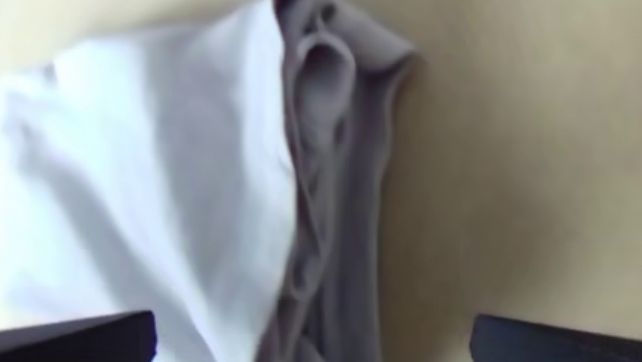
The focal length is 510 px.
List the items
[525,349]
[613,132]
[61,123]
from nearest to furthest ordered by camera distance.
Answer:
[525,349] → [613,132] → [61,123]

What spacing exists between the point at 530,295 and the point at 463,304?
0.025 m

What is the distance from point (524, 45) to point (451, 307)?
0.329 ft

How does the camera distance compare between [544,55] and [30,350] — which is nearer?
[30,350]

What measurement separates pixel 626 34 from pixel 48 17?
1.432ft

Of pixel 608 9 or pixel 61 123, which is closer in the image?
pixel 608 9

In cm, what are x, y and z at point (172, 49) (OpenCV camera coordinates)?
(-5.7, -5.1, 18.8)

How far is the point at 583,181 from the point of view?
15.7 cm

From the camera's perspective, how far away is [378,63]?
0.632 feet

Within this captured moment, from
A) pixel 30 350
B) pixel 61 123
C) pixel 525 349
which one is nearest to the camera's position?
pixel 30 350

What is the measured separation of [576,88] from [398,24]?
7.8cm

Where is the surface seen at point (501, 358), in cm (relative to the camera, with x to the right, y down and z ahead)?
(3.7, 3.6, 9.4)

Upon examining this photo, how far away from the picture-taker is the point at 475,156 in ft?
0.588

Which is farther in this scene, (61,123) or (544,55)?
(61,123)

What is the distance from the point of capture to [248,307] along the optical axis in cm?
13.3

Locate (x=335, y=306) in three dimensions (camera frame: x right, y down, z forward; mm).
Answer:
(5, 45, 180)

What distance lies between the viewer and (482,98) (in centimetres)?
18.0

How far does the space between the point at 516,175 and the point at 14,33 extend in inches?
19.28

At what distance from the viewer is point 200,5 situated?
274 mm

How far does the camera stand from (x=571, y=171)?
16.0 cm

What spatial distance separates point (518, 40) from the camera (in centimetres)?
17.5

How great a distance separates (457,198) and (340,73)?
6.4 centimetres

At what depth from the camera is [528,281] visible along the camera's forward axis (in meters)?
0.163
